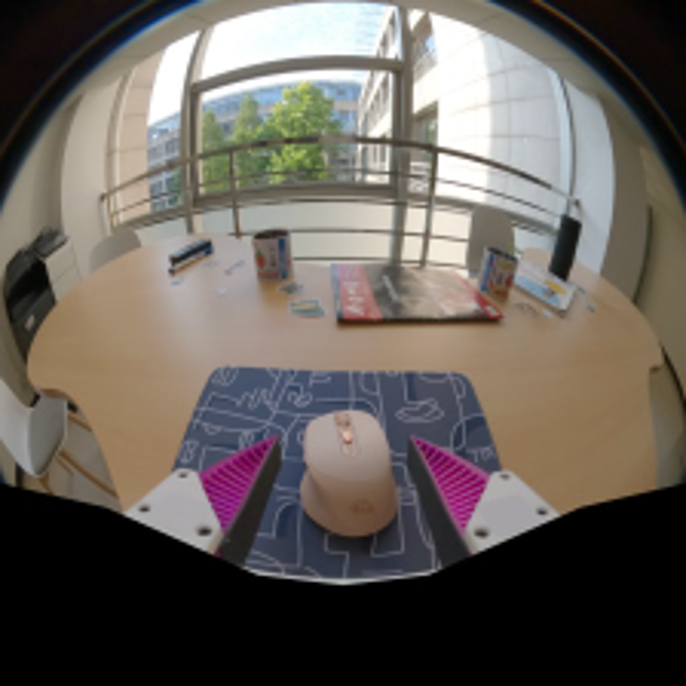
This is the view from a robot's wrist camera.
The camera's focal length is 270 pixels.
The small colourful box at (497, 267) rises 9 cm from the table.
